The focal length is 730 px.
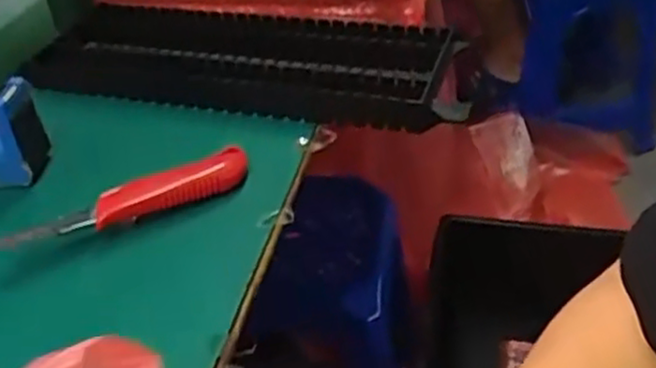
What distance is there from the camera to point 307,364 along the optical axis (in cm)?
114.3

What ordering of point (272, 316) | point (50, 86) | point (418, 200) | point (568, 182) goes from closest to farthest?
point (50, 86)
point (272, 316)
point (418, 200)
point (568, 182)

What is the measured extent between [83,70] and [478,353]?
0.846m

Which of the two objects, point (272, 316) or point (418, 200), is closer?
point (272, 316)

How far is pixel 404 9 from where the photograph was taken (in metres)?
0.777

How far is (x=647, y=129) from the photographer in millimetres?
1794

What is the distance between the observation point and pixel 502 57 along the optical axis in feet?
5.180

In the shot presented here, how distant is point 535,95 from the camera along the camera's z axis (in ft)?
5.468

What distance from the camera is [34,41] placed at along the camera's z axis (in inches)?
32.77

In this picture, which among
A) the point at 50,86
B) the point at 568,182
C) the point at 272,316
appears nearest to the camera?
the point at 50,86

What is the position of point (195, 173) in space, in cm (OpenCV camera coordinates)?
(-10.2, -0.8, 55.6)

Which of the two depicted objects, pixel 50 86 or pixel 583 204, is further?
pixel 583 204

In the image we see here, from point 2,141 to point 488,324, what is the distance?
3.026 feet

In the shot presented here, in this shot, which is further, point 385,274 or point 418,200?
point 418,200

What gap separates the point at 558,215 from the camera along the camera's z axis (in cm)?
159.7

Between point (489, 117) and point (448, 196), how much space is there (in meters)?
0.229

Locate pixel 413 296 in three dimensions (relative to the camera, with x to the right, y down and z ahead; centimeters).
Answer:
(14.1, 18.5, 121.3)

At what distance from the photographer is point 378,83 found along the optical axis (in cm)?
61.7

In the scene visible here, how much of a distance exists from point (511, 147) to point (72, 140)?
3.802 feet

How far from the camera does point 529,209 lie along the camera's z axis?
1574 millimetres

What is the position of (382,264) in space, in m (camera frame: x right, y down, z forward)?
(0.073, 0.108, 0.987)

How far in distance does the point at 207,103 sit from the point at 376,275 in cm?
41.5

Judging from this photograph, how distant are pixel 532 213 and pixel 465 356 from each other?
17.62 inches
